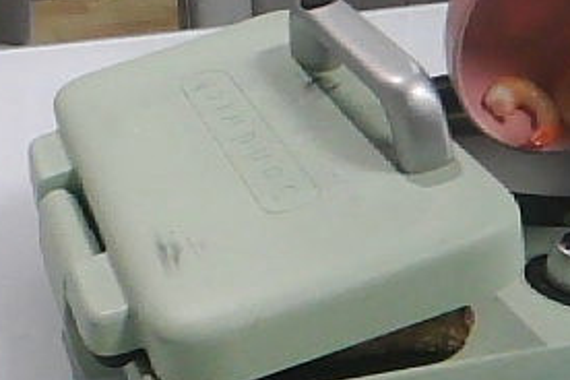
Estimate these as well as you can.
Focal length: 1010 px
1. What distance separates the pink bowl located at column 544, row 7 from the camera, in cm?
50.4 cm.
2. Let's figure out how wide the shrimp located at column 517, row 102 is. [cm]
2.6 cm.
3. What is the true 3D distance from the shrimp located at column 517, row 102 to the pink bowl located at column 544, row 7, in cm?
4.8 cm.
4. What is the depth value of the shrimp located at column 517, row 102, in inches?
20.3 in.
